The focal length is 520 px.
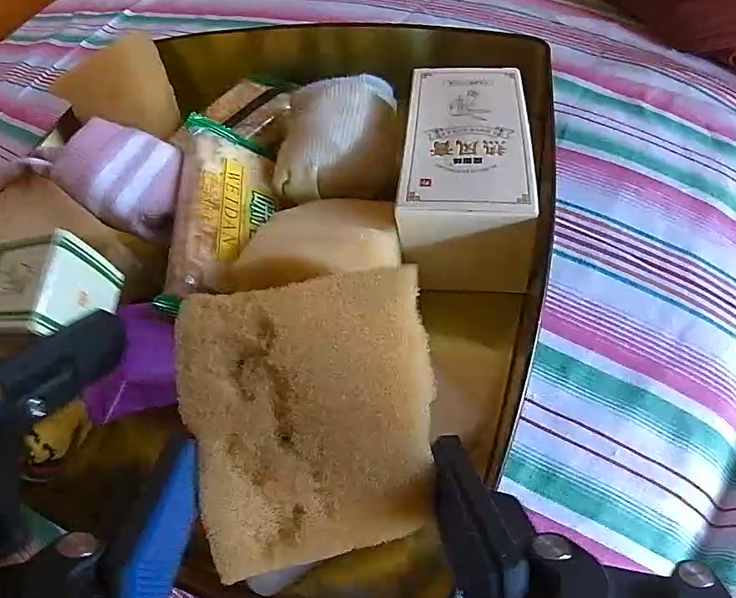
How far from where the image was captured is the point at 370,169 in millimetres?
221

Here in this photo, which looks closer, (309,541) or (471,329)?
(309,541)

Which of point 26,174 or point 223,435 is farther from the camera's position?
point 26,174

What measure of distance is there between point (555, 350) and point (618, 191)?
0.098 metres

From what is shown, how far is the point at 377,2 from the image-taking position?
0.370 metres

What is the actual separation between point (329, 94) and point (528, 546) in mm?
220

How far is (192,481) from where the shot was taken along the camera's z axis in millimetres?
102

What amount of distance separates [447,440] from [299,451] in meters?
0.033

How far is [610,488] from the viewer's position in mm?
166

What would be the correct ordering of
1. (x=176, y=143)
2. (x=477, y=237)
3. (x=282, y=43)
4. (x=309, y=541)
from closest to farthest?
(x=309, y=541) < (x=477, y=237) < (x=176, y=143) < (x=282, y=43)

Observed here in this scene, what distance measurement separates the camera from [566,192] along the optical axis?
239 mm

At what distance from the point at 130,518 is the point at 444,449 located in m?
0.066

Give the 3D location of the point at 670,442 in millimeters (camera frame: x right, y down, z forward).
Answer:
(120, 55, 172)

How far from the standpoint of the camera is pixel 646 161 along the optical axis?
245 millimetres

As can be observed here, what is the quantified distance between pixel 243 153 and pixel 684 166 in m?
0.236

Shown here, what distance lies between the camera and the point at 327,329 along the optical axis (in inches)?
4.54

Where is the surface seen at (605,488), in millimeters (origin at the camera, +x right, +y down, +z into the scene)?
(89, 68, 167)

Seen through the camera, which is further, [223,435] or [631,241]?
[631,241]

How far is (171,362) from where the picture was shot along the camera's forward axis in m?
0.173

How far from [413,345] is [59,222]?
16.8 centimetres

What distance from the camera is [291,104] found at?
10.09 inches

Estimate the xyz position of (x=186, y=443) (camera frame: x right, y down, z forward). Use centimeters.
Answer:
(-3.9, 3.2, 10.5)

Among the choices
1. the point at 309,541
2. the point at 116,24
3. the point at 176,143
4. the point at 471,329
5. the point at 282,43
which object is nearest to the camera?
the point at 309,541
